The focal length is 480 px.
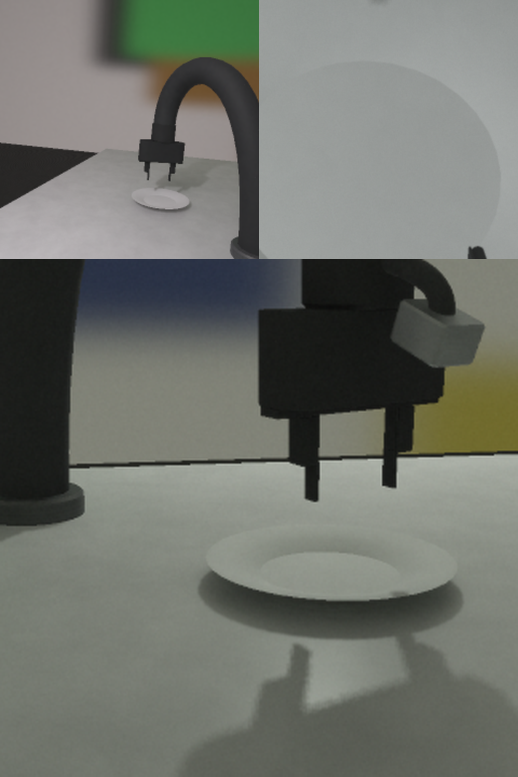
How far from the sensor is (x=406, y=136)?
164mm

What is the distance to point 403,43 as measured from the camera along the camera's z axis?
0.148m

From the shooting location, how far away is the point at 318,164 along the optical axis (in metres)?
0.169

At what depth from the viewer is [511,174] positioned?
0.551 ft
